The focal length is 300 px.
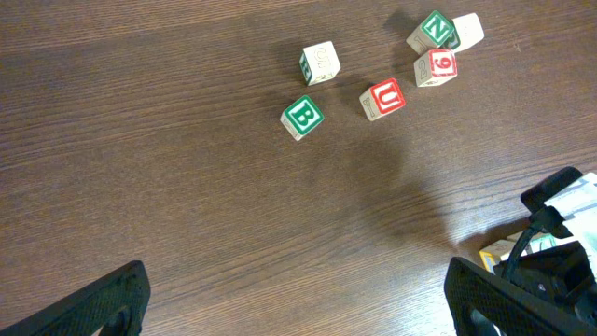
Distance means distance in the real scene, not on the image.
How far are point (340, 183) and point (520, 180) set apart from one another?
0.221 metres

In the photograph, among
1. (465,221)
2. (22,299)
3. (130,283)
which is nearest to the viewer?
(130,283)

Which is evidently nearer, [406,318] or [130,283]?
[130,283]

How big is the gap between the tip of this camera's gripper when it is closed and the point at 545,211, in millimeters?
221

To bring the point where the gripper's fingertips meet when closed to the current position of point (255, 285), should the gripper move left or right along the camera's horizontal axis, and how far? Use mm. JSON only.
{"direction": "left", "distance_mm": 43}

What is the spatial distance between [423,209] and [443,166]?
55 mm

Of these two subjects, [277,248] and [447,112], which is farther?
[447,112]

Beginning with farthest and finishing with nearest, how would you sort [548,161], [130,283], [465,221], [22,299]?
[548,161] → [465,221] → [22,299] → [130,283]

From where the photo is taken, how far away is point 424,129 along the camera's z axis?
0.343 meters

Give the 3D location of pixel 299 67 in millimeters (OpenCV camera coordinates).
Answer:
(0, -109, 326)

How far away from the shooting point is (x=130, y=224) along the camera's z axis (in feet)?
0.944

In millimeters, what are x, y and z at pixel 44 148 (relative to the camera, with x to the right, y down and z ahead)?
(-240, -19, 282)

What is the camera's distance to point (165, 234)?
0.957 ft

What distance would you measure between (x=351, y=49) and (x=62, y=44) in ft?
0.957

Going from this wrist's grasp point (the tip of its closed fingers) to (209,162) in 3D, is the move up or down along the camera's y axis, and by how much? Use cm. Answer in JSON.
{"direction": "up", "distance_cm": 4.0}

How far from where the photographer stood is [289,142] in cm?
31.8

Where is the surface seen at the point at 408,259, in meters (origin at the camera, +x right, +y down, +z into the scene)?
(0.118, 0.099, 0.327)

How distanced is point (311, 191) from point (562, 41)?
14.88 inches

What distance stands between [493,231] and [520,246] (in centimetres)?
11.4

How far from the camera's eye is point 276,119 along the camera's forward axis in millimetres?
318

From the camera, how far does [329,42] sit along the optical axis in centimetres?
30.1

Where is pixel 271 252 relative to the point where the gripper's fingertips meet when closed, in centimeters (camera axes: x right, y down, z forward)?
(-2.7, 5.1, 21.0)

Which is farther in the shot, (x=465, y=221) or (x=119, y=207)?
(x=465, y=221)

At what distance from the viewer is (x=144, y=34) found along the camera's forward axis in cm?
30.4

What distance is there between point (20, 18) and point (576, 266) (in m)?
0.524

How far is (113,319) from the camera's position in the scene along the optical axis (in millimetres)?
80

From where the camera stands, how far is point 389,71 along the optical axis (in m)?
0.342
